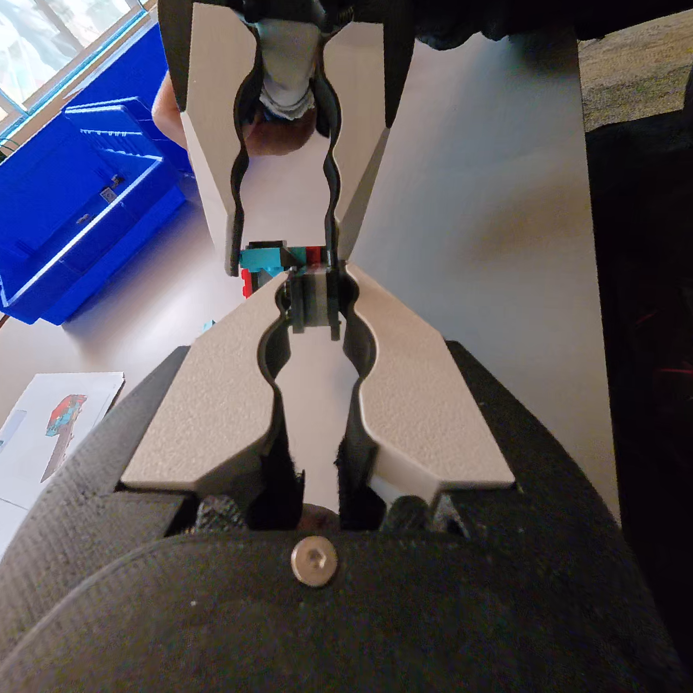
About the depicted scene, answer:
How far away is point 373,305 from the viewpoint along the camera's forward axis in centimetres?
11.0

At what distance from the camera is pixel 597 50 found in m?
1.43

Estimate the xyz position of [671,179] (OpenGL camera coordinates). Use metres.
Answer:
(0.196, 0.103, -0.235)

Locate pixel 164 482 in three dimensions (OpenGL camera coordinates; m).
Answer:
(-0.032, -0.023, -0.064)

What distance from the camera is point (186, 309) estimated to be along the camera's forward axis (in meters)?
0.29

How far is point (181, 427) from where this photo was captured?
73mm

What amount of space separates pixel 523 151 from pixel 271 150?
0.16 metres

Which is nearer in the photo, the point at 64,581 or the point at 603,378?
the point at 64,581

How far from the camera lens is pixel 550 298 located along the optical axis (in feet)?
0.59

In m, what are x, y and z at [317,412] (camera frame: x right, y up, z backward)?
(-0.016, -0.033, -0.198)

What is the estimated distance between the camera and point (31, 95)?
2.14 meters

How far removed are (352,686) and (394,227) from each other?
9.15 inches

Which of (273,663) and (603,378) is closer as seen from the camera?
(273,663)

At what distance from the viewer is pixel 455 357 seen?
0.09 m

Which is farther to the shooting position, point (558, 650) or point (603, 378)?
point (603, 378)

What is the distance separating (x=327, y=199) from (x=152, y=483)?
0.27 meters

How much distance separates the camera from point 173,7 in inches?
4.75

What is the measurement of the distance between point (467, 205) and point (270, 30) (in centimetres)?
14.3

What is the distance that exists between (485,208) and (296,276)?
0.510ft

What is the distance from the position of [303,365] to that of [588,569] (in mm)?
168

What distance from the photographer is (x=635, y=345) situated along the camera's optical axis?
0.21m
